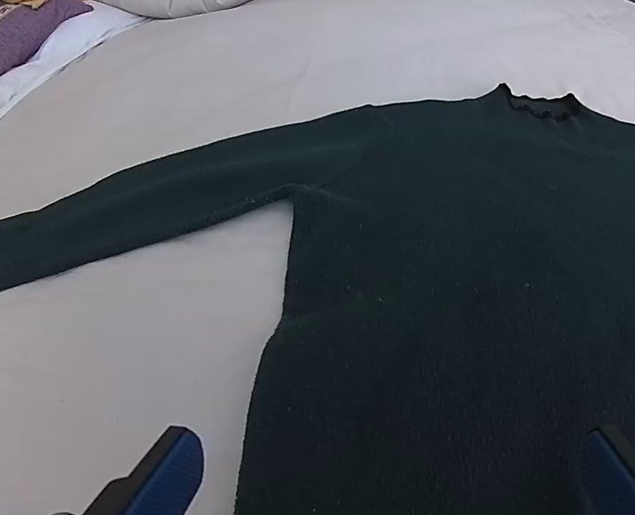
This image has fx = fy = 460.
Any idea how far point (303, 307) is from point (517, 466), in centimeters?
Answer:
About 15.3 centimeters.
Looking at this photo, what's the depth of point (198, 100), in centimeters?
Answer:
About 54.6 centimeters.
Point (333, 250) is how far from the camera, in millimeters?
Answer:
About 304 millimeters.
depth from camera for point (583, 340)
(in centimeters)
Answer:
About 22.3 centimeters.
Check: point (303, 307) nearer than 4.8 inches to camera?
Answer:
No.
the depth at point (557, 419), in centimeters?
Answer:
About 18.9 centimeters.
